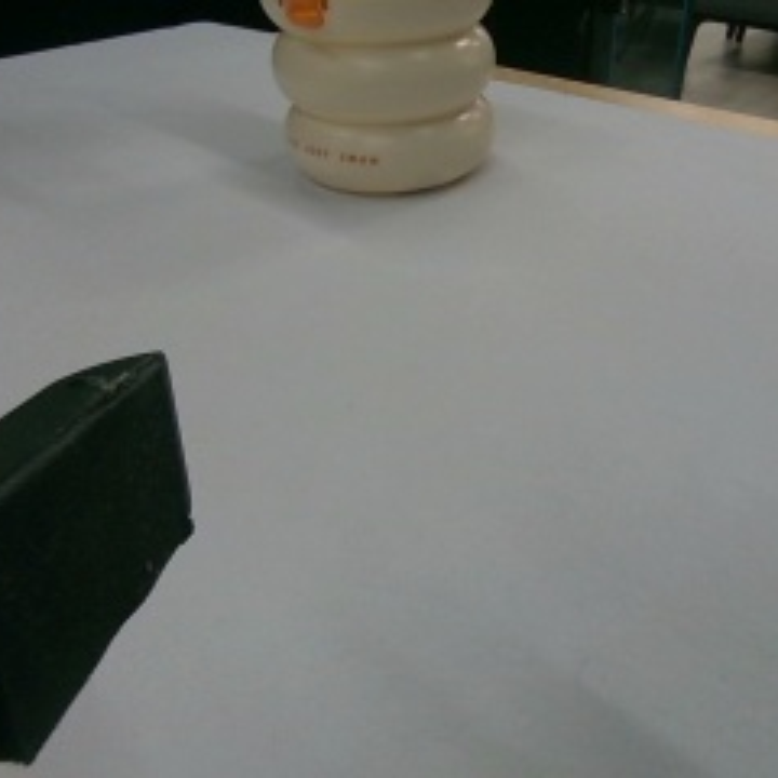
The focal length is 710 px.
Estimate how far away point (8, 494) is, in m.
0.060
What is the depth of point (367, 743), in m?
0.130
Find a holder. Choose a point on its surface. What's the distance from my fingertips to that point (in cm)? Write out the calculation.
Where the fingertips would meet: at (537, 429), depth: about 11.2 cm
Holder: at (387, 95), depth: about 29.8 cm
Ahead = object depth - fingertip depth = 29.8 - 11.2 = 18.6 cm
Right of the fingertips: about -4.9 cm
Down from the fingertips: about -13.0 cm
Distance = sqrt(ahead^2 + right^2 + down^2) = sqrt(18.6^2 + (-4.9)^2 + (-13.0)^2) = 23.2 cm
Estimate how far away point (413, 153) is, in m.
0.313
